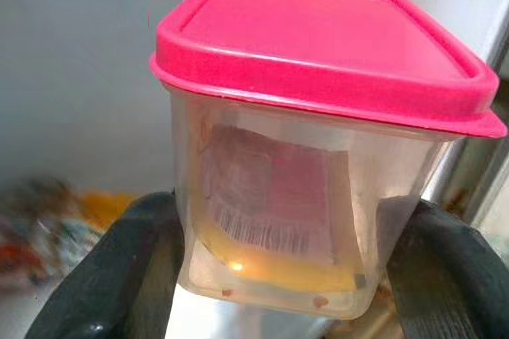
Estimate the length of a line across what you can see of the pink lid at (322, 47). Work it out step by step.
Physical span ~ 5.8 cm
Opposite edges: (160, 23), (493, 73)
Span in the image = sqrt((493 - 160)**2 + (73 - 23)**2) = 337 px
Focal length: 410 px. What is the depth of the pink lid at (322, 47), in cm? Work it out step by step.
Depth = focal length * physical span / span in the image = 410 * 5.8 / 337 = 7.1 cm
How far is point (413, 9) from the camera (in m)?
0.116
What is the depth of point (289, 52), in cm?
6.4
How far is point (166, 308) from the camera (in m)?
0.092
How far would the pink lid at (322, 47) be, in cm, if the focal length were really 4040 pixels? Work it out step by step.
Depth = focal length * physical span / span in the image = 4040 * 5.8 / 337 = 69.5 cm
